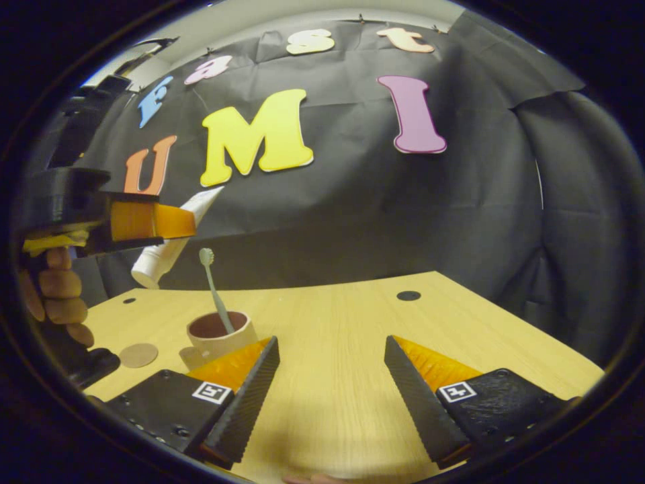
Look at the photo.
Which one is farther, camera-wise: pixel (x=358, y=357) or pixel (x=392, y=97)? Pixel (x=392, y=97).
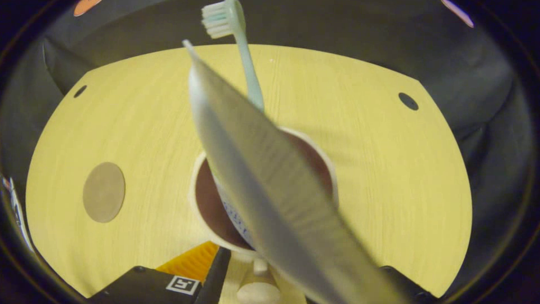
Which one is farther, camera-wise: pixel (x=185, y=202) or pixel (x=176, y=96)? Pixel (x=176, y=96).
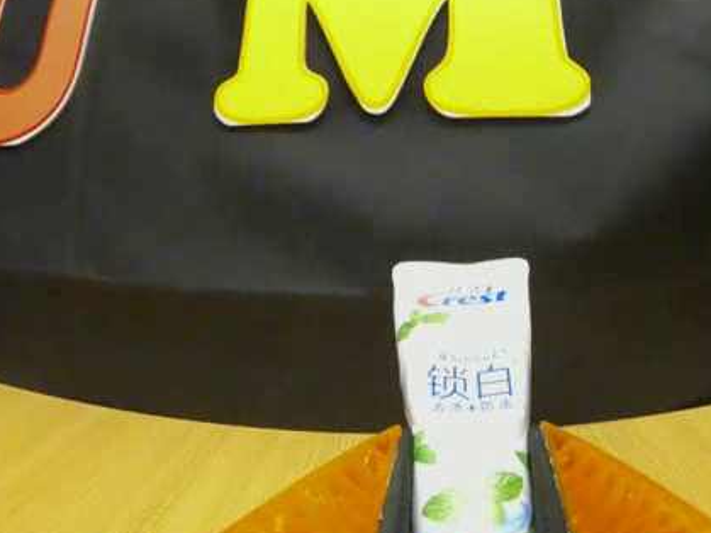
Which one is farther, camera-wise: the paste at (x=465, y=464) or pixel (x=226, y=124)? Pixel (x=226, y=124).
